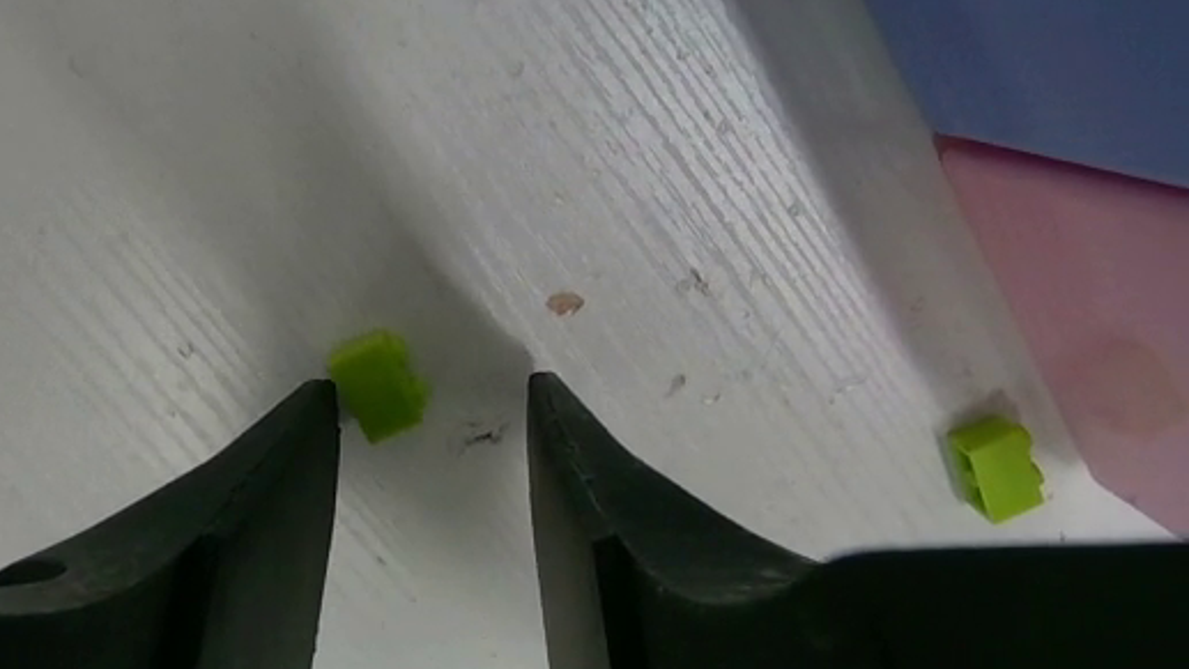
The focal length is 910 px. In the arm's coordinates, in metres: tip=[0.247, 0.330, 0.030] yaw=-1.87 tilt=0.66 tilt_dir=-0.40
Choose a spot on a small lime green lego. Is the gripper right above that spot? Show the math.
Small lime green lego: at (380, 387)
Going straight down, the gripper lands at: (431, 387)
Offset right in the image ~ -0.009 m
Offset up in the image ~ 0.001 m
Image right, in the arm's axes = (cos(yaw), sin(yaw)) = (cos(-1.87), sin(-1.87)) = (-0.295, -0.956)
Image up, in the arm's axes = (-sin(yaw), cos(yaw)) = (0.956, -0.295)
Move = offset right * image right + offset up * image up = -0.009 * (-0.295, -0.956) + 0.001 * (0.956, -0.295) = (0.004, 0.008) m
Goal = tip + move = (0.247, 0.330) + (0.004, 0.008) = (0.251, 0.338) m
Length of the move = sqrt(0.004**2 + 0.008**2) = 0.009 m
Lined up (within 0.02 m)? 0.009 < 0.02, so yes
